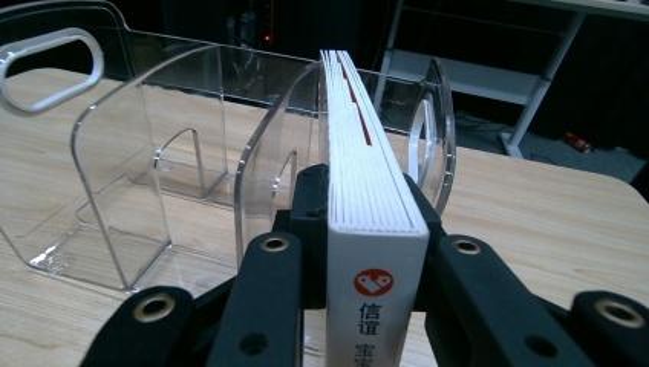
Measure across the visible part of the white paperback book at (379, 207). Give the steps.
Actual span ≈ 1.9 cm
Edges: (330, 209), (417, 207)
Span in pixels = √((417 - 330)² + (209 - 207)²) = 87 px
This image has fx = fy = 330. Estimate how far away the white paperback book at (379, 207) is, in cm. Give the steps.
Depth = focal length · actual span / span in pixels = 330 · 1.9 / 87 = 7.2 cm
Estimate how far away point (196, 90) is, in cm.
23.8
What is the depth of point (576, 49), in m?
1.583
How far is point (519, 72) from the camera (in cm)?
155.0
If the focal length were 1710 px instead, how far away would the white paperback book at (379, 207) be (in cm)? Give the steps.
Depth = focal length · actual span / span in pixels = 1710 · 1.9 / 87 = 37.3 cm
